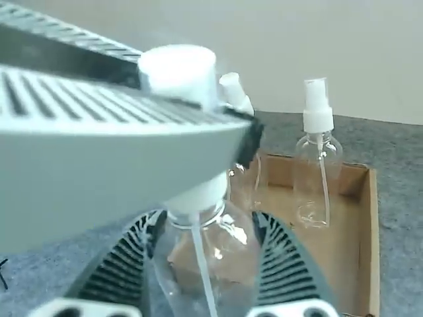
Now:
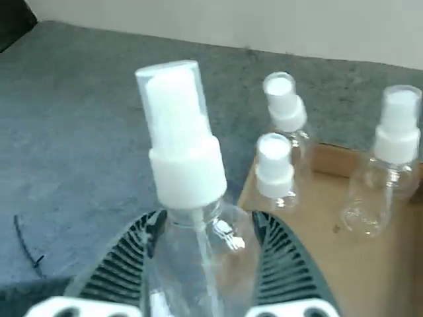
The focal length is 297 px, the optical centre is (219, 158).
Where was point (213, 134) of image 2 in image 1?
[185, 162]
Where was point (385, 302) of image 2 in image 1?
[336, 281]
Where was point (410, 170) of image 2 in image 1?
[334, 149]
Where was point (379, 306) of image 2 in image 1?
[330, 284]
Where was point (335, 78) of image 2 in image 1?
[289, 124]
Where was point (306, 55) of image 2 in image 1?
[266, 110]
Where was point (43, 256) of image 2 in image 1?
[7, 259]
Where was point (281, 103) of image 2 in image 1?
[232, 93]
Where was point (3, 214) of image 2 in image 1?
out of view
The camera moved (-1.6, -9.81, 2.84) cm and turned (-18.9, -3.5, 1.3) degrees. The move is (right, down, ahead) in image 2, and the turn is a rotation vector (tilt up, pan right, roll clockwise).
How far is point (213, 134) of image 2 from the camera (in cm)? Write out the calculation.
Same point in image 1: (185, 162)
Lens distortion: small
Corrected for the turn = (185, 162) rotated by (18.9, 3.5, -1.3) degrees = (201, 62)
Shift in y = 62 - 134 = -72 px
Pixels from centre = 62 - 158 = -96 px
Depth = (focal length · move down - pixels from centre · move ahead) / shift = (297 · (-9.81) - (-96) · 2.84) / (-72) = (-2913.57 - (-272.64)) / (-72) = -2640.93 / (-72) = 36.7 cm
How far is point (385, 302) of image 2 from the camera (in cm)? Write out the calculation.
Same point in image 1: (336, 281)
Lens distortion: small
Corrected for the turn = (336, 281) rotated by (18.9, 3.5, -1.3) degrees = (350, 176)
Shift in y = 176 - 302 = -126 px
Pixels from centre = 176 - 158 = 18 px
Depth = (focal length · move down - pixels from centre · move ahead) / shift = (297 · (-9.81) - 18 · 2.84) / (-126) = (-2913.57 - 51.12) / (-126) = -2964.69 / (-126) = 23.5 cm
